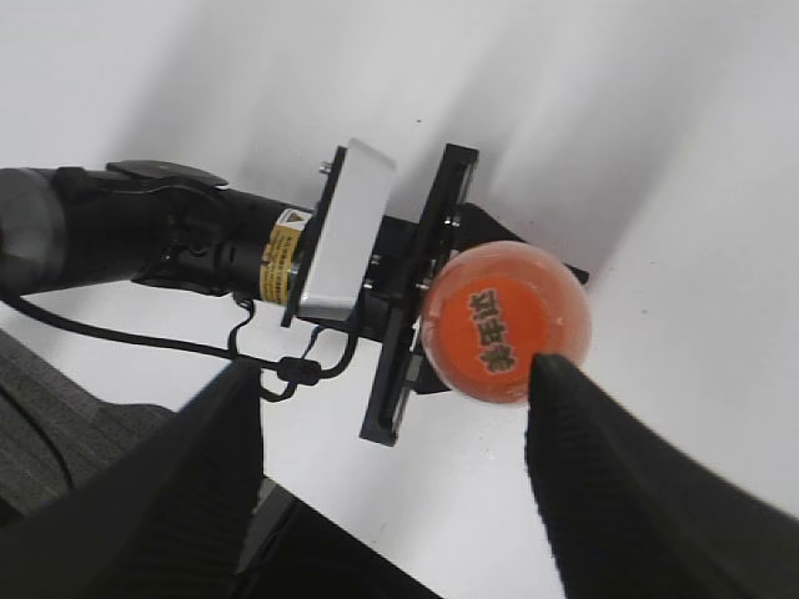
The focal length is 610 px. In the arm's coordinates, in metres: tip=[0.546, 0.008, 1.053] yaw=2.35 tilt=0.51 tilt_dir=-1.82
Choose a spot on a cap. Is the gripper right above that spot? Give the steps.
Cap: pixel (503, 321)
Where the gripper would land: (443, 367)
Gap right in the picture ≈ 0.017 m
Gap up in the picture ≈ 0.014 m
Picture right, in the arm's axes = (cos(yaw), sin(yaw)) = (cos(2.35), sin(2.35)) = (-0.703, 0.711)
Picture up, in the arm's axes = (-sin(yaw), cos(yaw)) = (-0.711, -0.703)
Move = gap right × picture right + gap up × picture up = 0.017 × (-0.703, 0.711) + 0.014 × (-0.711, -0.703) = (-0.022, 0.002) m
Goal = tip + move = (0.546, 0.008) + (-0.022, 0.002) = (0.524, 0.010) m
Length of the move = √((-0.022)² + 0.002²) = 0.022 m
Lined up (within 0.02 m)? 0.022 ≥ 0.02, so no
